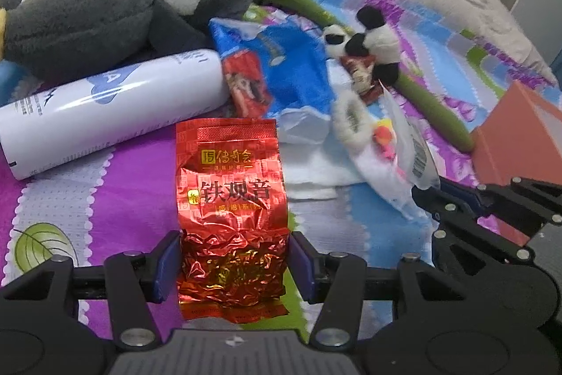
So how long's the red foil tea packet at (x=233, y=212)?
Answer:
around 100 millimetres
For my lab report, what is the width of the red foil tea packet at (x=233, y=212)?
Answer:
around 51 millimetres
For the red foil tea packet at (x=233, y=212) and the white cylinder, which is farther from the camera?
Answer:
the white cylinder
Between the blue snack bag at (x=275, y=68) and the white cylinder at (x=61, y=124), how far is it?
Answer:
around 199 millimetres
